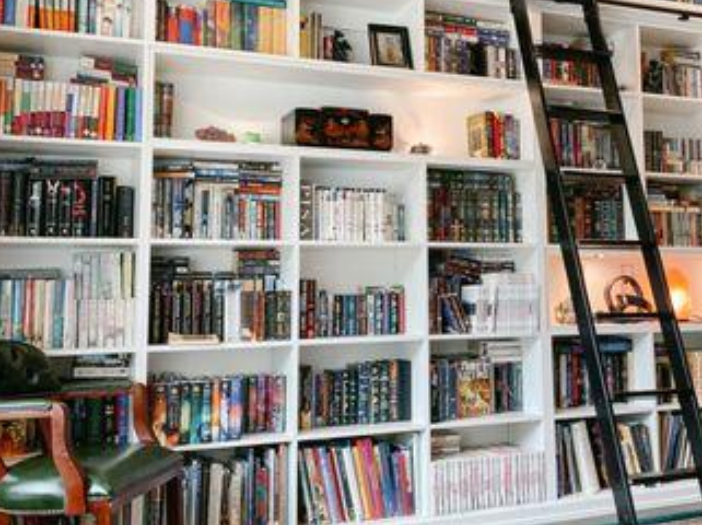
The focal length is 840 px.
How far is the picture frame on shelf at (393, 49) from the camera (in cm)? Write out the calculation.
Edges: (368, 46), (411, 46)
Physical size ≈ 18.9 cm
Size in the image = 411 − 368 = 43 px
Depth = focal length × physical size ÷ size in the image = 840 × 18.9 ÷ 43 = 369.2 cm
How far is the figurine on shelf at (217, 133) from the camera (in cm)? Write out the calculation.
Edges: (194, 133), (235, 135)
Physical size ≈ 16.2 cm
Size in the image = √((235 − 194)² + (135 − 133)²) = 41 px
Depth = focal length × physical size ÷ size in the image = 840 × 16.2 ÷ 41 = 331.9 cm
